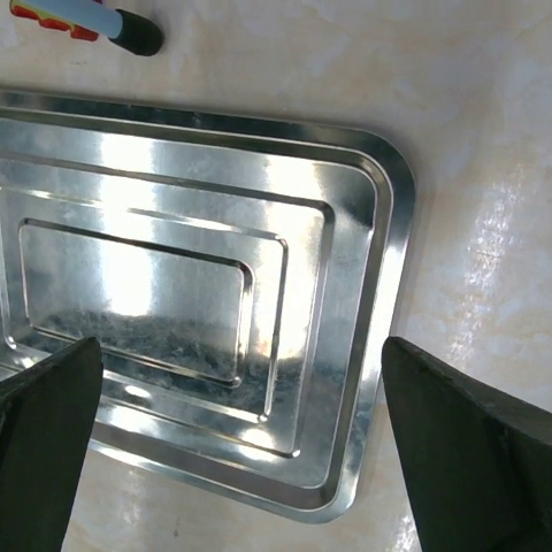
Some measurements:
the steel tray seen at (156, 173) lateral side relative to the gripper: left
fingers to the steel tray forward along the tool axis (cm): 16
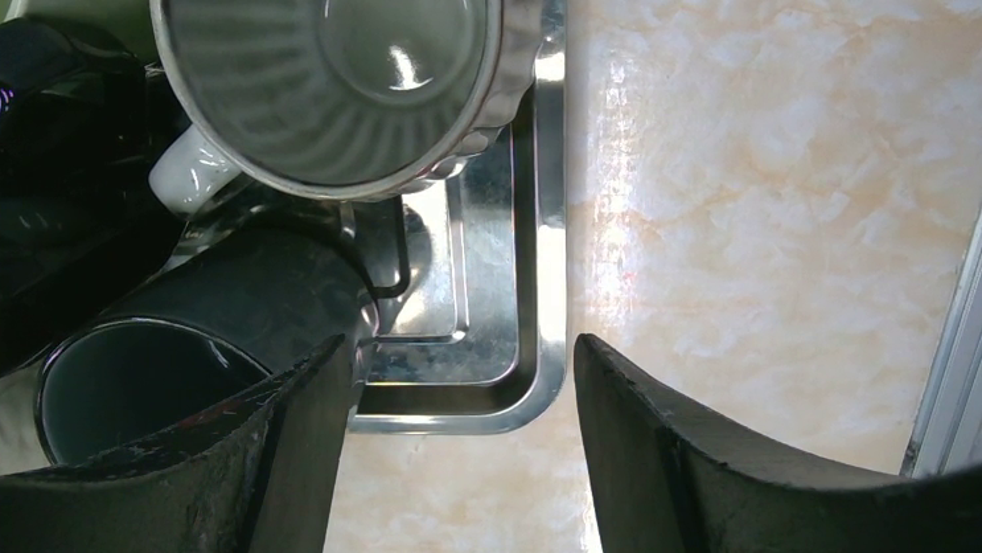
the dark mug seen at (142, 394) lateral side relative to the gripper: left
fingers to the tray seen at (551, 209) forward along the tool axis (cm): 8
